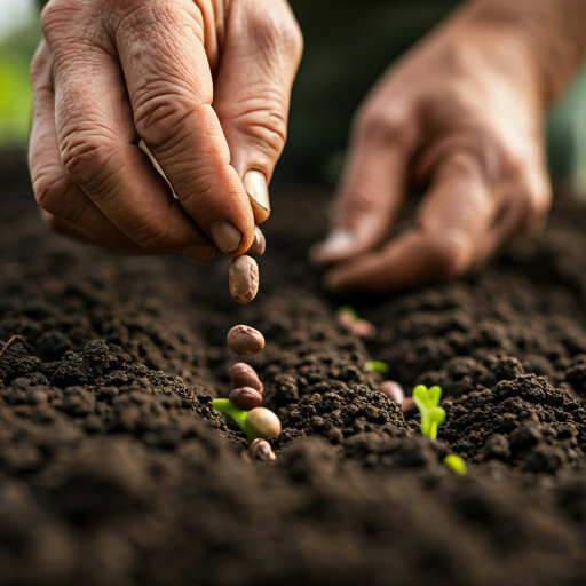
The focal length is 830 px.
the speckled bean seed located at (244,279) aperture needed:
0.9 cm.
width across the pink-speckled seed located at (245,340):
0.8 cm.
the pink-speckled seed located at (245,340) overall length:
1.2 cm.
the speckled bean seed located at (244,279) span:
1.5 cm.
